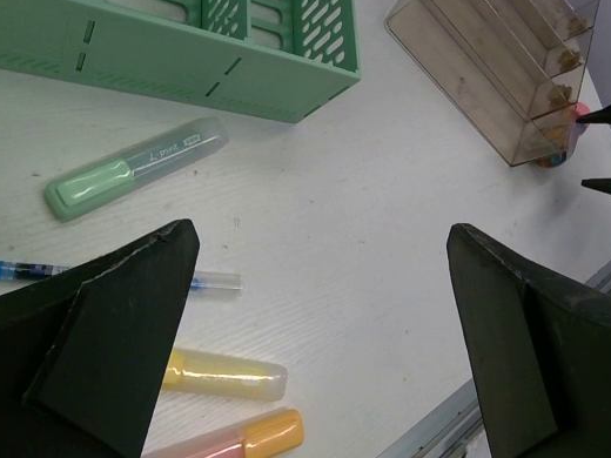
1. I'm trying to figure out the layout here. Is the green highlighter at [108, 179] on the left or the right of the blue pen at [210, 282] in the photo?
Left
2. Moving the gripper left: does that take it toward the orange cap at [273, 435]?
Yes
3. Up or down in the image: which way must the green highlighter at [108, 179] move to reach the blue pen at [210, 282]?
Down
